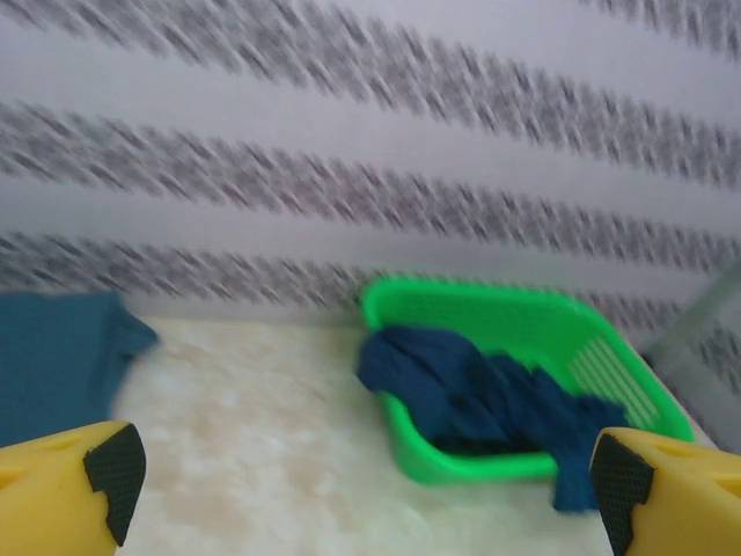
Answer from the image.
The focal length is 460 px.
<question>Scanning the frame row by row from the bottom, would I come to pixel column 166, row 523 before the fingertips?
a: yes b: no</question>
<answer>a</answer>
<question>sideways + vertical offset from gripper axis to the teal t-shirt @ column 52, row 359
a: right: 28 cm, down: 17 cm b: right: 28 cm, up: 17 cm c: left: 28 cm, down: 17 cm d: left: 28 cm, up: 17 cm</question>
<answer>c</answer>
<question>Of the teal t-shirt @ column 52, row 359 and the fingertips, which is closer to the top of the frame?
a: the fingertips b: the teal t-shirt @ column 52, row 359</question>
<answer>b</answer>
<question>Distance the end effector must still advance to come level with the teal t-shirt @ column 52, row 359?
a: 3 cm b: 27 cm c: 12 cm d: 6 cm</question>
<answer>b</answer>
